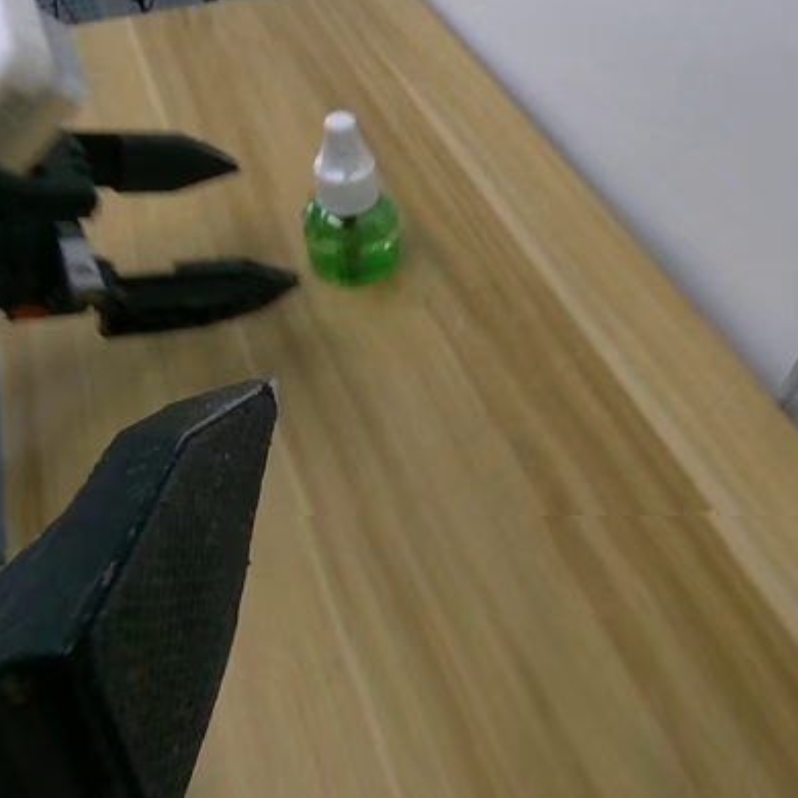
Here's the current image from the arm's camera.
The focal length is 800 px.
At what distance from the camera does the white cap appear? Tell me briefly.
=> Its depth is about 339 mm.
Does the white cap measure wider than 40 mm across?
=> no
